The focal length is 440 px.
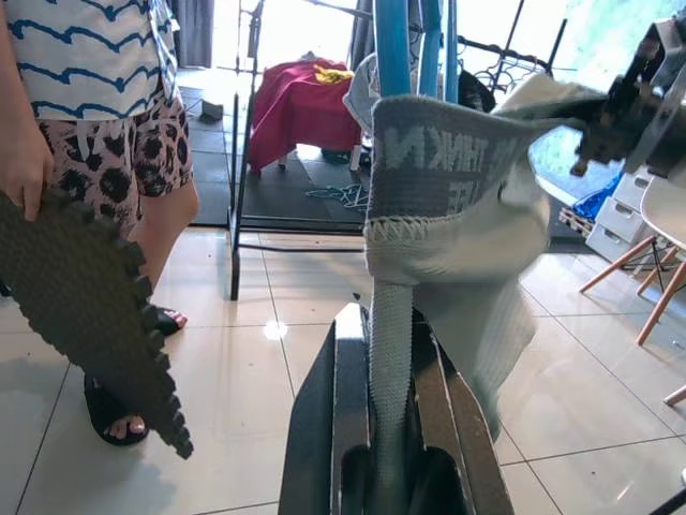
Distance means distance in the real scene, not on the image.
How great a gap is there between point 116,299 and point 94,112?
0.300 m

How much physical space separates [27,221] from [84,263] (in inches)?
3.84

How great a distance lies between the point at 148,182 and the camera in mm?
874

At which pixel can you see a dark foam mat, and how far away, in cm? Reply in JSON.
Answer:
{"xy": [86, 310], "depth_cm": 63.3}

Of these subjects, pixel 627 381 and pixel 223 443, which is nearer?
pixel 223 443

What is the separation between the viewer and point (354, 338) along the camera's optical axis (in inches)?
3.15

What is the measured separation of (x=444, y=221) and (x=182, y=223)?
1026 millimetres

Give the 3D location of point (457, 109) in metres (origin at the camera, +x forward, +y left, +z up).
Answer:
(0.072, -0.018, 0.024)

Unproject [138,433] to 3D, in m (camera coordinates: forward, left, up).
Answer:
(0.962, 0.459, -0.392)

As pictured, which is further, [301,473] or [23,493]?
[23,493]

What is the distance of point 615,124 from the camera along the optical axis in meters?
0.271

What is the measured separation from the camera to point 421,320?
0.085 metres

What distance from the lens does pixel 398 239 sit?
0.073 m

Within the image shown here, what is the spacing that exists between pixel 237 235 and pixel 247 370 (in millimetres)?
482

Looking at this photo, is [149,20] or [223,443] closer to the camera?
[149,20]

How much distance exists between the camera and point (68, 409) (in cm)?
101.5

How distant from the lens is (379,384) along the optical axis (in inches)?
2.86

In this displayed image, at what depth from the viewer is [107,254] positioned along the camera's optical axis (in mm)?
549
